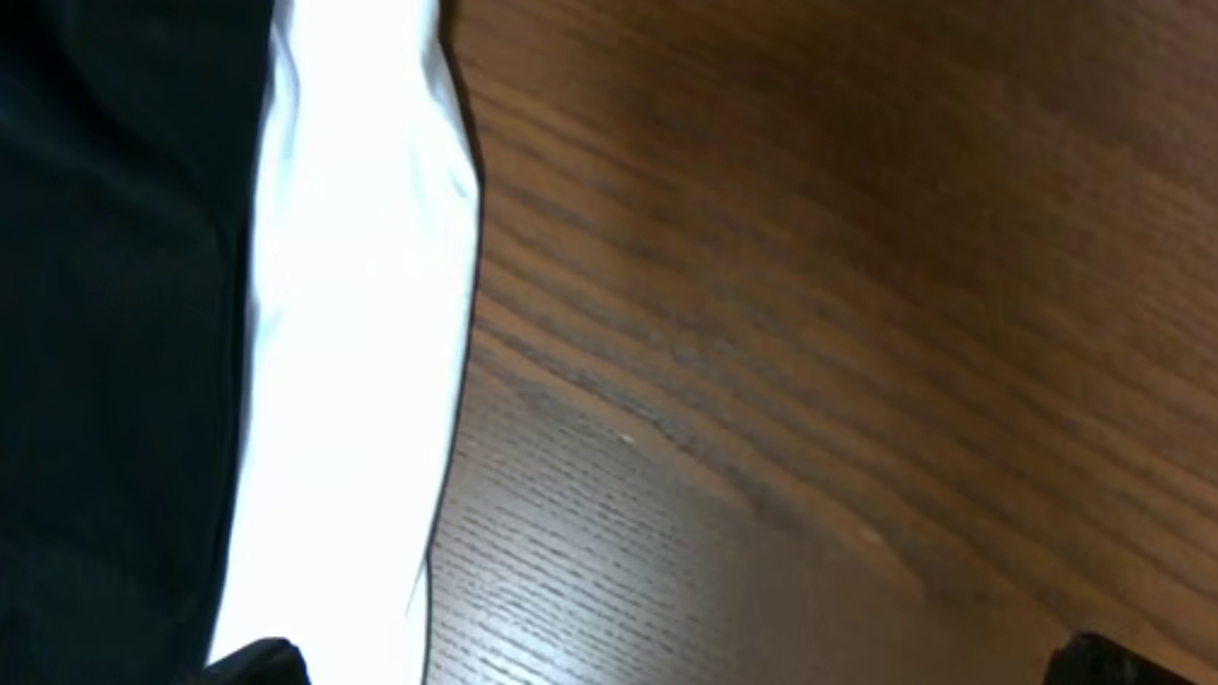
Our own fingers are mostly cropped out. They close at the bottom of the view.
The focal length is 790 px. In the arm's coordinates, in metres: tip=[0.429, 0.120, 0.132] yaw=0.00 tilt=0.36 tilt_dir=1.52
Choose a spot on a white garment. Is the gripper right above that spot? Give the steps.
White garment: pixel (367, 179)
Going straight down, the gripper lands at: (668, 467)
Offset right in the image ~ -0.085 m
Offset up in the image ~ 0.082 m
Image right, in the arm's axes = (cos(yaw), sin(yaw)) = (cos(0.00), sin(0.00)) = (1.000, 0.000)
Image up, in the arm's axes = (-sin(yaw), cos(yaw)) = (0.000, 1.000)
Move = offset right * image right + offset up * image up = -0.085 * (1.000, 0.000) + 0.082 * (0.000, 1.000) = (-0.085, 0.082) m
Target = tip + move = (0.429, 0.120) + (-0.085, 0.082) = (0.344, 0.202) m
Length of the move = sqrt((-0.085)**2 + 0.082**2) = 0.118 m
Lined up (within 0.02 m)? 0.118 >= 0.02, so no
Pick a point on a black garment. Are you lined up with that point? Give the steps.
Black garment: pixel (83, 66)
Going straight down, the gripper lands at: (668, 467)
Offset right in the image ~ -0.153 m
Offset up in the image ~ 0.109 m
Image right, in the arm's axes = (cos(yaw), sin(yaw)) = (cos(0.00), sin(0.00)) = (1.000, 0.000)
Image up, in the arm's axes = (-sin(yaw), cos(yaw)) = (0.000, 1.000)
Move = offset right * image right + offset up * image up = -0.153 * (1.000, 0.000) + 0.109 * (0.000, 1.000) = (-0.153, 0.109) m
Target = tip + move = (0.429, 0.120) + (-0.153, 0.109) = (0.276, 0.229) m
Length of the move = sqrt((-0.153)**2 + 0.109**2) = 0.188 m
Lined up (within 0.02 m)? 0.188 >= 0.02, so no
